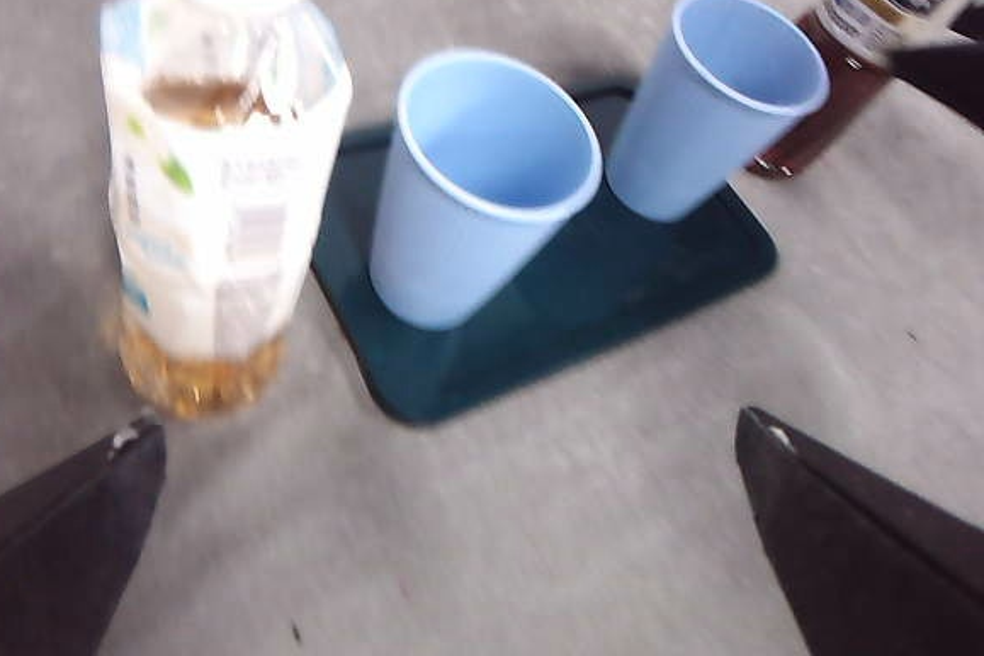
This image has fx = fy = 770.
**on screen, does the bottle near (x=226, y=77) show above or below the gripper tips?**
above

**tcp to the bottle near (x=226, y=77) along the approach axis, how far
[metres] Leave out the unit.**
0.087

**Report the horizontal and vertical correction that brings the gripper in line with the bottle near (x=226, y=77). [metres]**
left by 0.056, up by 0.044

